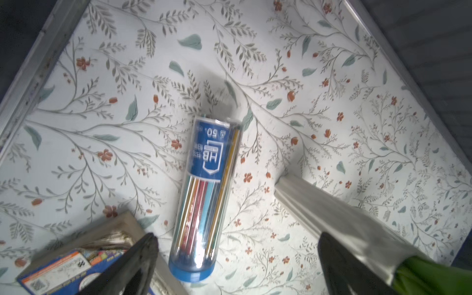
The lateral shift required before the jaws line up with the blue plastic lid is 0.06 meters to the left.
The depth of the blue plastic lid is 0.21 meters.
